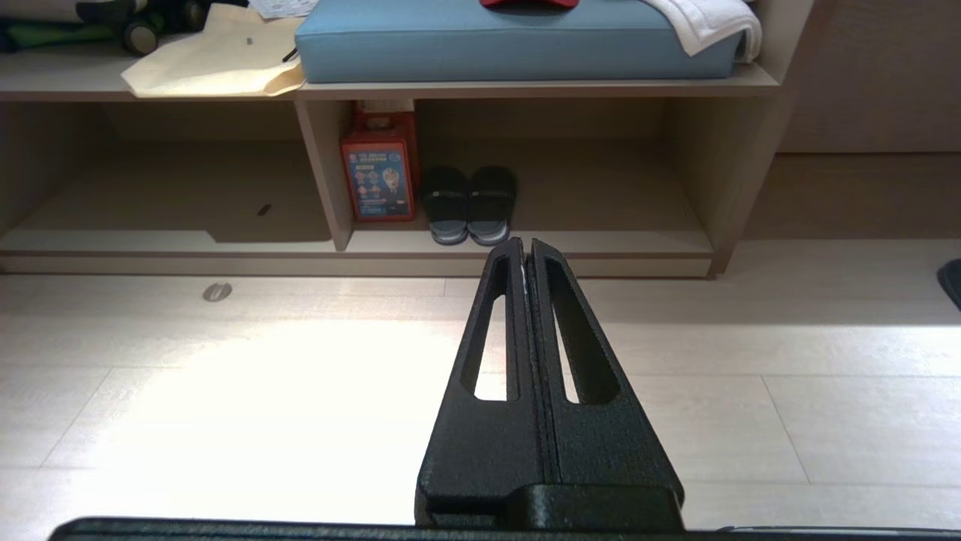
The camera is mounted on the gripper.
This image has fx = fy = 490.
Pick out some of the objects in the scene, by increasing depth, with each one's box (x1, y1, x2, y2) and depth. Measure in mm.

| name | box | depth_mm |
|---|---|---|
| blue cushion | [296, 0, 740, 83] | 779 |
| beige fabric bag | [122, 3, 304, 98] | 919 |
| red box | [341, 125, 416, 221] | 1027 |
| black slipper | [421, 166, 468, 246] | 1131 |
| black slipper | [467, 166, 517, 246] | 1143 |
| wooden shoe bench | [0, 0, 835, 277] | 1224 |

